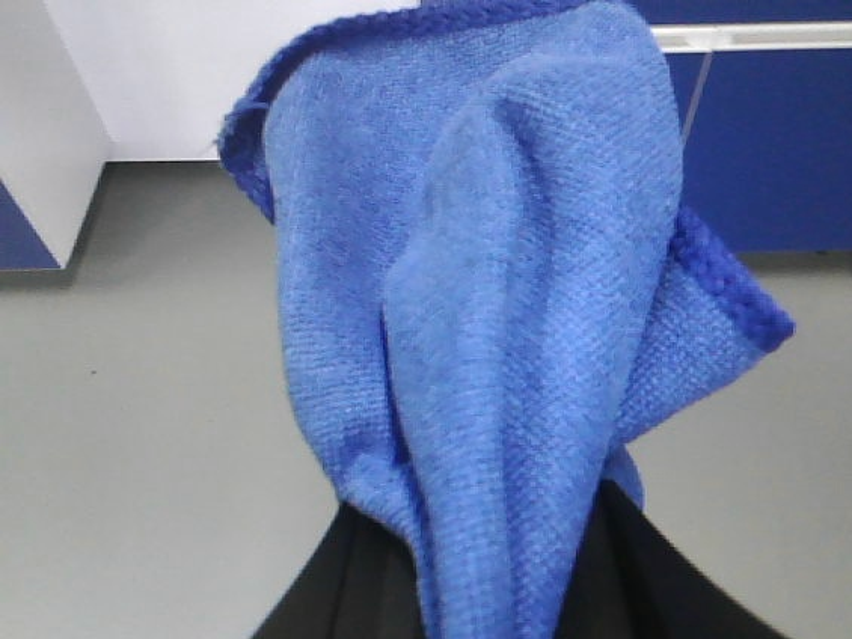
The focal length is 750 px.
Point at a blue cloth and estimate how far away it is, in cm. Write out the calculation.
Location: (504, 294)
Opposite edges: (303, 433), (712, 234)
Span in pixels = sqrt((712 - 303)^2 + (433 - 234)^2) = 455 px
Actual span: about 7.0 cm
Depth = focal length * actual span / span in pixels = 750 * 7.0 / 455 = 11.5 cm
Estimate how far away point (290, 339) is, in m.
0.12
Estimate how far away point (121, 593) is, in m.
1.09
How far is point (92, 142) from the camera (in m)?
1.48
